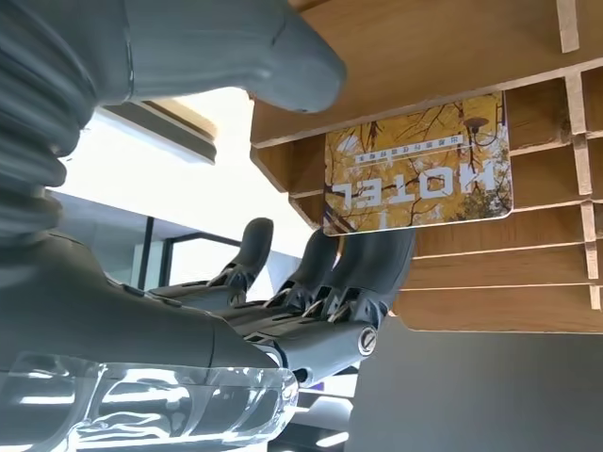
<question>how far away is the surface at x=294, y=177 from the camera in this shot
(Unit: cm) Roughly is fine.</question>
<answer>16 cm</answer>
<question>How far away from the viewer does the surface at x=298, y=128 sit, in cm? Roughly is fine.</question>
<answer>14 cm</answer>
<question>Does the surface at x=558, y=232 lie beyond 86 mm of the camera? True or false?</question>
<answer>true</answer>
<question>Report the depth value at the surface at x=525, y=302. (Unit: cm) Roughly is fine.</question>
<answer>20 cm</answer>
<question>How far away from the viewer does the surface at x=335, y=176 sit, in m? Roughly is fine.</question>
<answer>0.13 m</answer>
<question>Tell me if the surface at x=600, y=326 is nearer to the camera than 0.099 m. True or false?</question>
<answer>false</answer>
